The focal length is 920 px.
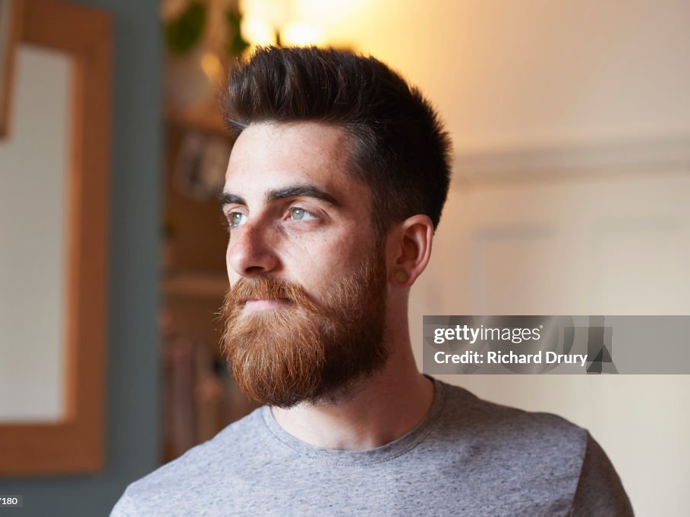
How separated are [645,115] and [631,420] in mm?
1010

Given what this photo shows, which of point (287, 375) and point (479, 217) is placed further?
point (479, 217)

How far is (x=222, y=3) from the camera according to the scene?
133 inches

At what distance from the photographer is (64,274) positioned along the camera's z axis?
2.13 metres

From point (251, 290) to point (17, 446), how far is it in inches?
46.7

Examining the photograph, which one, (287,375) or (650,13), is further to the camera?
(650,13)

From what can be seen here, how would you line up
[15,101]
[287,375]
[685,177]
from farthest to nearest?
[685,177]
[15,101]
[287,375]

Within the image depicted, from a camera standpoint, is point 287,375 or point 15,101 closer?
point 287,375

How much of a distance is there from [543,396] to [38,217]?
179cm

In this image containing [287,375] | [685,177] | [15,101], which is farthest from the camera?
[685,177]

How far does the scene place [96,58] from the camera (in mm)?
2234

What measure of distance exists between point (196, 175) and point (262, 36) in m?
0.64

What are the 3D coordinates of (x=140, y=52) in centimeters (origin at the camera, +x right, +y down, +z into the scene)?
(-52, -53, 235)

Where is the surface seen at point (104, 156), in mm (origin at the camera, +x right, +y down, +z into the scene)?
(-578, -245, 2220)

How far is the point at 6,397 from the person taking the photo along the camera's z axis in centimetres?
202

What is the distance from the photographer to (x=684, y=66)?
3.02 metres

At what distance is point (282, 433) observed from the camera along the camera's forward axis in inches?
47.1

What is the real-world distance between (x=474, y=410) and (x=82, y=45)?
1.42 metres

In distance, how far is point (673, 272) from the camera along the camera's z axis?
299 cm

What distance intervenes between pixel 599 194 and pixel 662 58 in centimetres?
49

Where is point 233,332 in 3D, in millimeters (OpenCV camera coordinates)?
(-136, 90, 1121)

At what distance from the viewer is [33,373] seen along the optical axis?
81.6 inches

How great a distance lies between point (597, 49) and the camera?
124 inches
